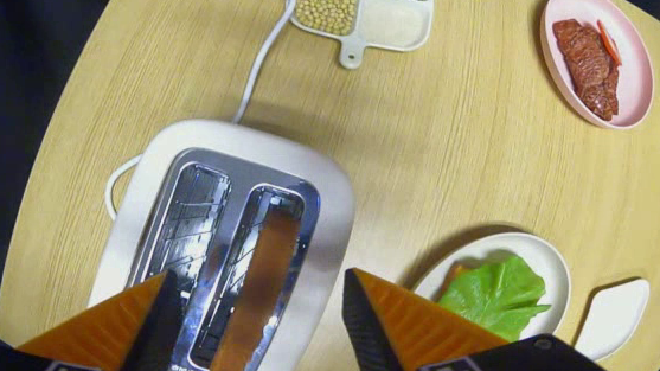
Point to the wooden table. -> (442, 154)
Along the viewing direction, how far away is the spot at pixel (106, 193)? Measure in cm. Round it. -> 36 centimetres.
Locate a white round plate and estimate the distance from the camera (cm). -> (543, 262), 37 centimetres
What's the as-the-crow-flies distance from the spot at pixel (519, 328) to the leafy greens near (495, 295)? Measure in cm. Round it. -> 7 centimetres.
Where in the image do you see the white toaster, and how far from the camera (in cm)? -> (324, 213), 21 centimetres
